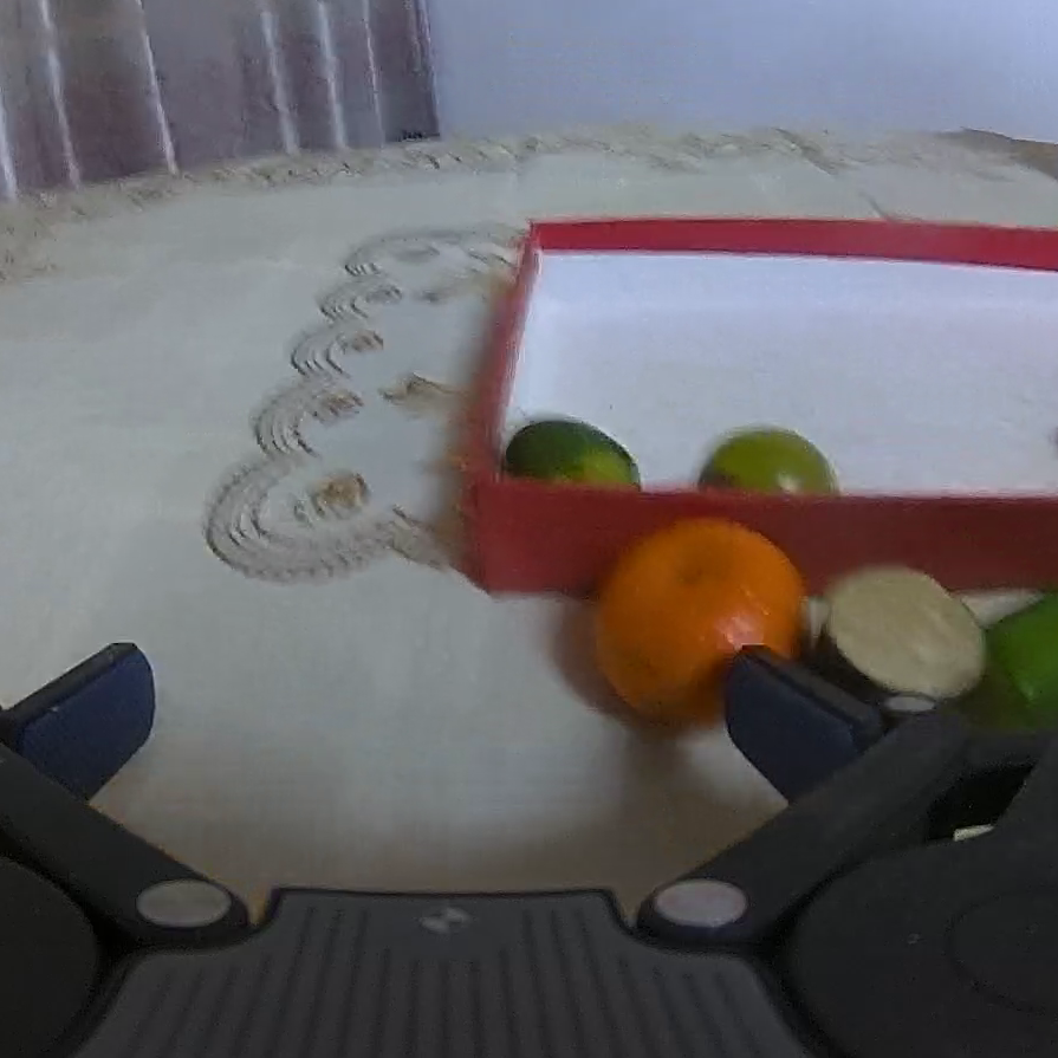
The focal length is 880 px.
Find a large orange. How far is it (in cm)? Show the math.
Location: (701, 592)
Edge pixels: (607, 681), (778, 549)
Span in pixels = √((778 − 607)² + (681 − 549)²) = 216 px
Real span ≈ 4.4 cm
Distance from the camera = focal length × real span ÷ span in pixels = 880 × 4.4 ÷ 216 = 17.9 cm
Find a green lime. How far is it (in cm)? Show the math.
Location: (550, 448)
Edge pixels: (506, 446), (630, 455)
Span in pixels = √((630 − 506)² + (455 − 446)²) = 124 px
Real span ≈ 3.1 cm
Distance from the camera = focal length × real span ÷ span in pixels = 880 × 3.1 ÷ 124 = 22.0 cm
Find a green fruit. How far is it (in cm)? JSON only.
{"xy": [753, 459], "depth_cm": 20.0}
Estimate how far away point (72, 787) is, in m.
0.108
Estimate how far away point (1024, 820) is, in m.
0.062
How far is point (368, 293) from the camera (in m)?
0.399
